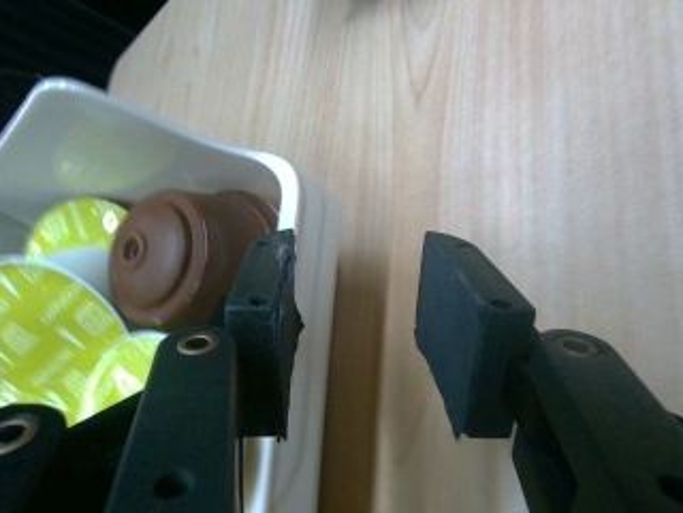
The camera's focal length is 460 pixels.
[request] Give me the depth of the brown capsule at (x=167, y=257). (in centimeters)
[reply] About 11.9cm
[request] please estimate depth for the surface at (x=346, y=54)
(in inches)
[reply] About 8.6in
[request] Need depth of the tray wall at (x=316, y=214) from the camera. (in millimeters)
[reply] About 128mm
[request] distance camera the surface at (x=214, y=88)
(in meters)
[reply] About 0.322m
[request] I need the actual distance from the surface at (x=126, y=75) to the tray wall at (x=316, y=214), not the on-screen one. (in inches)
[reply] About 19.6in
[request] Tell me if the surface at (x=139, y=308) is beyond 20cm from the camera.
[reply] Nope
